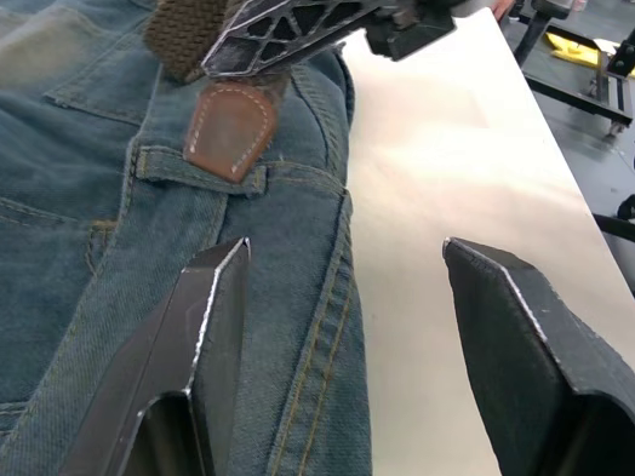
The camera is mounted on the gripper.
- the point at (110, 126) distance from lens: 0.25 m.
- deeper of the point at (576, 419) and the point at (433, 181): The point at (433, 181).
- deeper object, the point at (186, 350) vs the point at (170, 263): The point at (170, 263).
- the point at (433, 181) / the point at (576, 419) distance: 0.23 m.
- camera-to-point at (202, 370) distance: 0.06 m.
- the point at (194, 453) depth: 0.06 m.
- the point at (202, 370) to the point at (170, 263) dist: 0.13 m.
